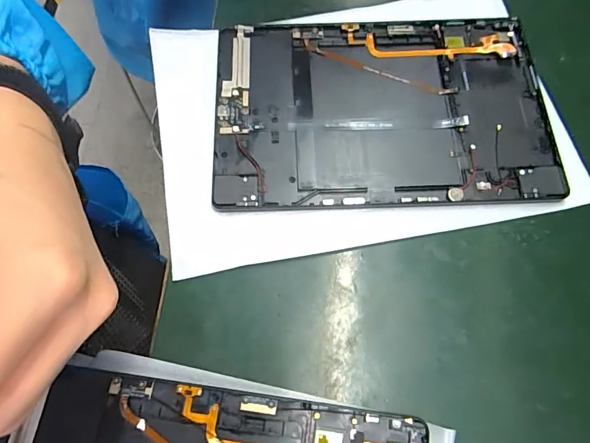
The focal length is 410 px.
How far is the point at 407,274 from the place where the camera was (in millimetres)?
263

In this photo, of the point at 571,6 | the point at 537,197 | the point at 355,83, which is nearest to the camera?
the point at 537,197

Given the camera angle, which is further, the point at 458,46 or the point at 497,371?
the point at 458,46

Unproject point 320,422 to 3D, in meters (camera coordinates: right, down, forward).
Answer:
(0.014, 0.112, 0.229)

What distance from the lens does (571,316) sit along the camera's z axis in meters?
0.25

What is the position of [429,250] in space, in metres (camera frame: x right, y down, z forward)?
(0.087, 0.019, 0.267)

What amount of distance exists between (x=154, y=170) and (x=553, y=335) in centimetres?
103.5

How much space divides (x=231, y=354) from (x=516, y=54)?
0.30 metres

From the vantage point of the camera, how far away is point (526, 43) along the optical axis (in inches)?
12.71

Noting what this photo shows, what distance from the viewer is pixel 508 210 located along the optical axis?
0.902 feet

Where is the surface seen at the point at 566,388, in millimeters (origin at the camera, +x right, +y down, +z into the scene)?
(156, 96, 237)

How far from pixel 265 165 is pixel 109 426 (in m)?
0.18

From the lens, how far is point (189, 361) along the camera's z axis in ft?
0.80

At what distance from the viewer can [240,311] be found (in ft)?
0.83

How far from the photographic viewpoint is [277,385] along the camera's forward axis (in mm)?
239

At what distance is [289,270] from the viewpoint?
26.1 centimetres

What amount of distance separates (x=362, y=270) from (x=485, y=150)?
0.405ft

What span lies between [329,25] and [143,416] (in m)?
0.30

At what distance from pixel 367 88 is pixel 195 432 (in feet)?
0.84

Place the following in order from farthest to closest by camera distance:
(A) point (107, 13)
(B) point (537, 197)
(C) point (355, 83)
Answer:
1. (A) point (107, 13)
2. (C) point (355, 83)
3. (B) point (537, 197)

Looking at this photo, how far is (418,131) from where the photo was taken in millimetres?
295

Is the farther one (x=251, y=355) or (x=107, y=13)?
(x=107, y=13)

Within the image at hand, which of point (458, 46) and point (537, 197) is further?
point (458, 46)
